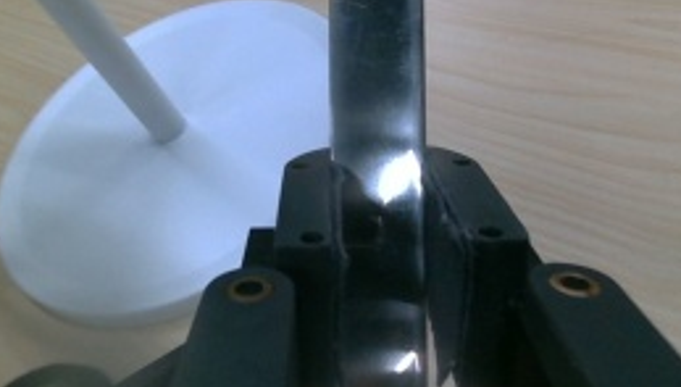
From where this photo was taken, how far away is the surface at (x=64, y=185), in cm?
29.9 cm
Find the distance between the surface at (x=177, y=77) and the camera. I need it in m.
0.324 m
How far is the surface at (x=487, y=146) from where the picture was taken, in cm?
25.0 cm
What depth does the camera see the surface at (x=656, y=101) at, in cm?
23.9 cm
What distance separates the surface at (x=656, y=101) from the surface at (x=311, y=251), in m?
0.220 m
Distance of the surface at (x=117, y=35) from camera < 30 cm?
yes
